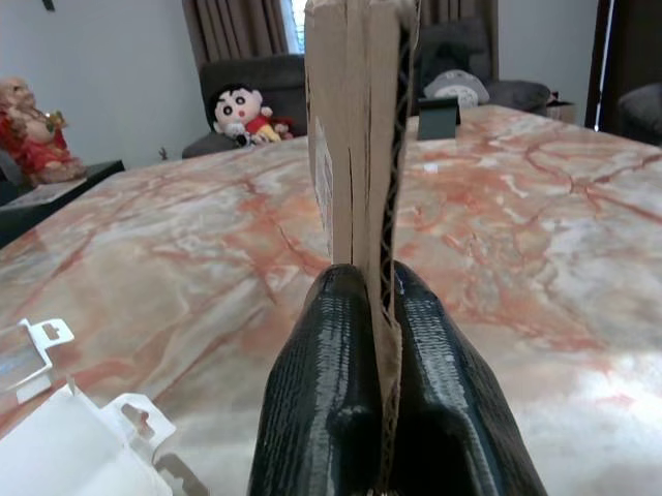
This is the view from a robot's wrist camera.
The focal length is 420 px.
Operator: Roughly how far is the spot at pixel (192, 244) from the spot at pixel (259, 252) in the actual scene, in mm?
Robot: 98 millimetres
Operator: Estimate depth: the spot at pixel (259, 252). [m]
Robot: Depth: 0.422 metres.
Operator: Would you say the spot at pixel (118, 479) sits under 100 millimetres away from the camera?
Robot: no
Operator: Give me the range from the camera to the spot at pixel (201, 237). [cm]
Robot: Estimated at 48.7 centimetres.
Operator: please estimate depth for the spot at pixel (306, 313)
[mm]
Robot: The spot at pixel (306, 313) sits about 76 millimetres away.
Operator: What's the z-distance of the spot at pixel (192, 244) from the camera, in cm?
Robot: Estimated at 47.2 centimetres.
